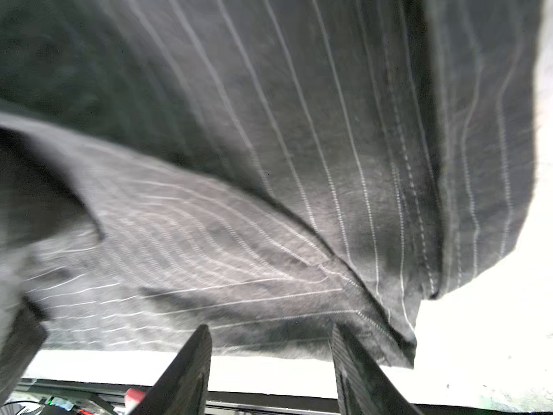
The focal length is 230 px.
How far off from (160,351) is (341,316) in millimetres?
131

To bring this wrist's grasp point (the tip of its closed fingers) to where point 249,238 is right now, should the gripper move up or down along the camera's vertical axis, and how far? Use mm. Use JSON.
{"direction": "up", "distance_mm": 35}

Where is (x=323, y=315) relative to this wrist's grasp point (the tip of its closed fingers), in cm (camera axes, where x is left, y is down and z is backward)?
(-3.0, 0.6, -3.3)

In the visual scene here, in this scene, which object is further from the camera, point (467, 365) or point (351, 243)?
point (467, 365)

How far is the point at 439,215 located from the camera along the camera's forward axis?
0.091m

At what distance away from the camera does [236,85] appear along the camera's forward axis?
7.8cm

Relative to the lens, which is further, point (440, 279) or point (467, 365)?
point (467, 365)

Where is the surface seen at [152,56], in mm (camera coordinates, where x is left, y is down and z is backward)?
(42, -47, -76)

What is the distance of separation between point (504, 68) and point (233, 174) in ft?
0.295

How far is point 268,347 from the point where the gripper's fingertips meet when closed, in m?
0.054

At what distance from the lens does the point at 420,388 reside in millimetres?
175

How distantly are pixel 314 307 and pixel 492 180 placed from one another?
0.092m

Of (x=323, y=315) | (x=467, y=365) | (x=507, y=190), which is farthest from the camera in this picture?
(x=467, y=365)

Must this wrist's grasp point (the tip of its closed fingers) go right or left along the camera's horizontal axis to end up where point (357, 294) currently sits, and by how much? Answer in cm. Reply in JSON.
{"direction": "right", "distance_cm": 4.5}

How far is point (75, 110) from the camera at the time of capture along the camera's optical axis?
89 millimetres

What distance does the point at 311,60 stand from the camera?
0.072 metres

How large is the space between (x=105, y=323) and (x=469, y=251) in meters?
0.226

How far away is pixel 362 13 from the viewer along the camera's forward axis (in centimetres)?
6.5

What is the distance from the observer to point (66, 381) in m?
0.357

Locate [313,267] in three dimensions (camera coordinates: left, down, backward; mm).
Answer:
(-18, 28, -116)

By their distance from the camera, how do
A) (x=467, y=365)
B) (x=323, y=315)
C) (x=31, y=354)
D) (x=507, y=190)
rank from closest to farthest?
(x=507, y=190)
(x=323, y=315)
(x=467, y=365)
(x=31, y=354)

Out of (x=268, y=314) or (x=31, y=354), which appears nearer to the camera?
(x=268, y=314)

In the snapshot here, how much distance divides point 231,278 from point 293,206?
57 millimetres

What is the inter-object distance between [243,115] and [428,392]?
0.220 m

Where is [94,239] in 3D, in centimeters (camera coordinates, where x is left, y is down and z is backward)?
(10.1, 1.7, -12.5)

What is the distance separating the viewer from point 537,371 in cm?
14.2

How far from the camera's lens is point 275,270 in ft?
0.400
